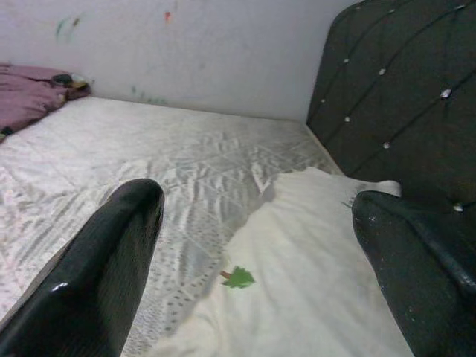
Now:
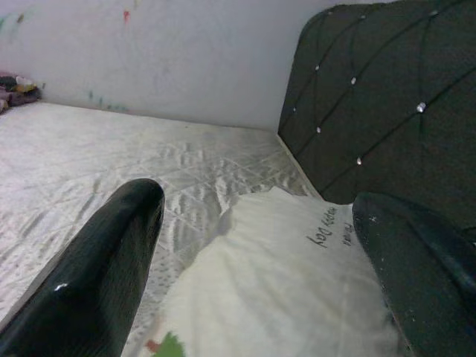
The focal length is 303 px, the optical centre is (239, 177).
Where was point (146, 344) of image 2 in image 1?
[221, 273]
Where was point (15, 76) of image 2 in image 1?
[71, 73]
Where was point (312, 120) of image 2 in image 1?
[341, 110]
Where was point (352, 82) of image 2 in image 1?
[381, 73]
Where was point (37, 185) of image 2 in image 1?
[101, 166]
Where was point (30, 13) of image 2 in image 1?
[84, 16]
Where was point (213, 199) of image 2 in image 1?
[251, 181]
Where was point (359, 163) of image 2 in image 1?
[386, 147]
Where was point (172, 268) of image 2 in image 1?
[222, 234]
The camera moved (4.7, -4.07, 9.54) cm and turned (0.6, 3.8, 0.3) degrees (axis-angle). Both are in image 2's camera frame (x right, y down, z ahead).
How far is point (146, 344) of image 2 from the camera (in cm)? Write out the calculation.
In image 1: (221, 273)
Lens distortion: small
With the camera's turn undone = (221, 273) rotated by (-0.6, -3.8, -0.3) degrees = (201, 277)
Disparity in y = 277 - 344 = -67 px
Pixels from centre = 277 - 177 = 100 px
Depth = (focal length · move down - pixels from centre · move ahead) / disparity = (303 · (-4.07) - 100 · 9.54) / (-67) = (-1233.21 - 954) / (-67) = -2187.21 / (-67) = 32.6 cm
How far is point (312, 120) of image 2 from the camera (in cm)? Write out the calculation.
In image 1: (341, 110)
Lens distortion: small
With the camera's turn undone = (341, 110) rotated by (-0.6, -3.8, -0.3) degrees = (319, 114)
Disparity in x = 319 - 312 = 7 px, too small to triangulate
Depth by eye ≈ 106.2 cm
